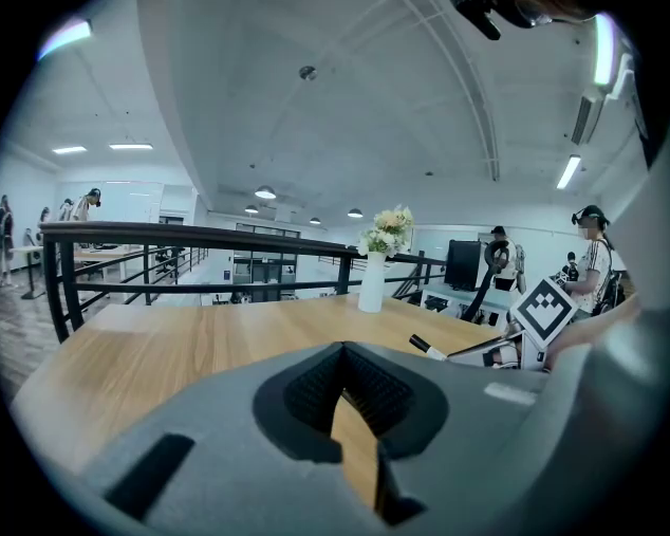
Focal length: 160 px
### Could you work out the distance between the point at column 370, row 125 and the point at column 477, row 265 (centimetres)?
About 310.4 cm, straight-line.

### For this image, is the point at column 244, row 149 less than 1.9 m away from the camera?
No.

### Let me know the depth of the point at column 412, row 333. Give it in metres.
I'd say 0.449 m.

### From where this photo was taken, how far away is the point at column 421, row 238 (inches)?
It's 200.6 in away.

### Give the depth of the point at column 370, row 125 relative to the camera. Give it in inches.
It's 95.4 in away.

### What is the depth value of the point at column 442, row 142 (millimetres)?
About 2386 mm.

